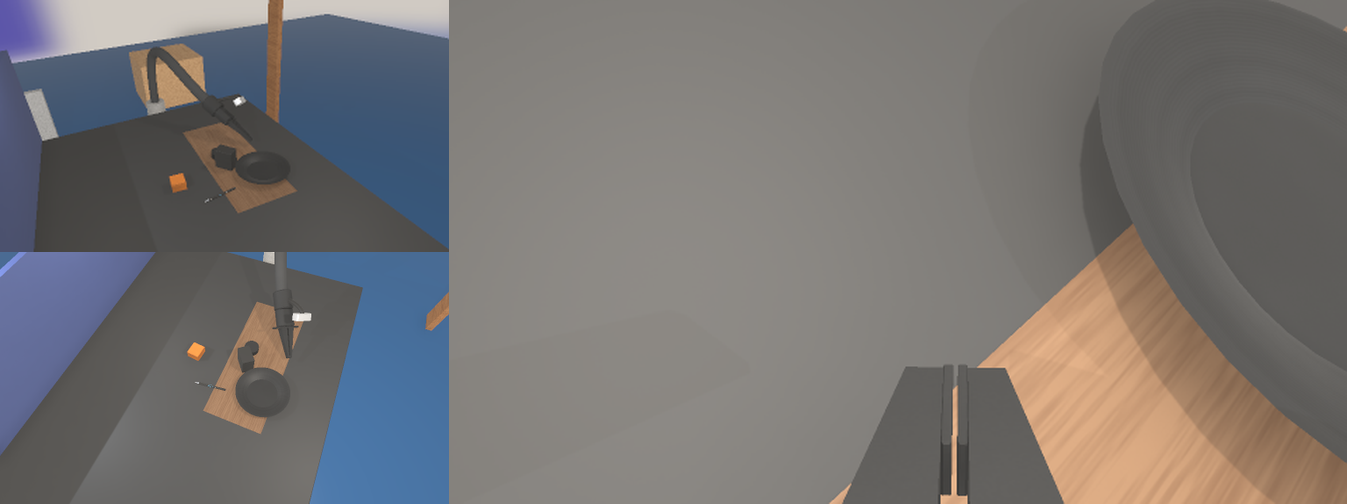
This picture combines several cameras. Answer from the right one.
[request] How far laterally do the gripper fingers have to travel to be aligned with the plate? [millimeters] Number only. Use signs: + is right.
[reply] +116
